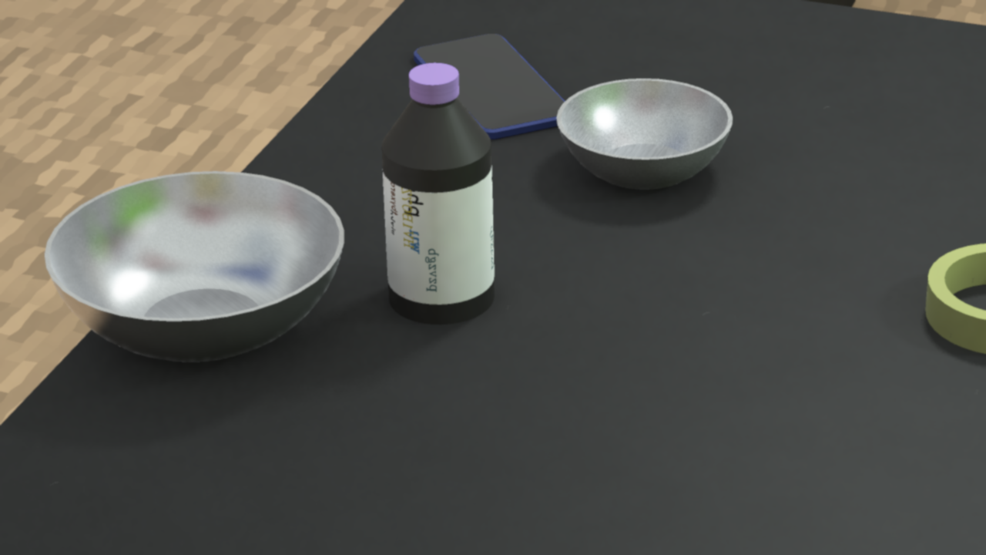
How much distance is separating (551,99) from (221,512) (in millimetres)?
525

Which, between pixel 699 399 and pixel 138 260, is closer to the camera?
pixel 699 399

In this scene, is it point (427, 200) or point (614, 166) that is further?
point (614, 166)

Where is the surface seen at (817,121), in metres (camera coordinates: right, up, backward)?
(0.231, 0.111, -1.877)

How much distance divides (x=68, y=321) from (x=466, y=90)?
41.76 inches

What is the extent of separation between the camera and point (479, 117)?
73.83 inches

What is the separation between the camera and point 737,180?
71.05 inches

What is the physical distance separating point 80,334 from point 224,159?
409 millimetres

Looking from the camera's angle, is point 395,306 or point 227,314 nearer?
point 227,314

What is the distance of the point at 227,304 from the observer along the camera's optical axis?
167.0 cm

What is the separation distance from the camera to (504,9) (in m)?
2.049

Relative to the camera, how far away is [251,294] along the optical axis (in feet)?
5.508

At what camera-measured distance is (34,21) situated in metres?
3.518

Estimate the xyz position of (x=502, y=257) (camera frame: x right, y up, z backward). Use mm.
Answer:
(6, 13, -1721)

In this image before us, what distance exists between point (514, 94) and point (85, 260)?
384mm

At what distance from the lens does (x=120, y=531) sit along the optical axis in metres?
1.471

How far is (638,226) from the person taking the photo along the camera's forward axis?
1.754 meters
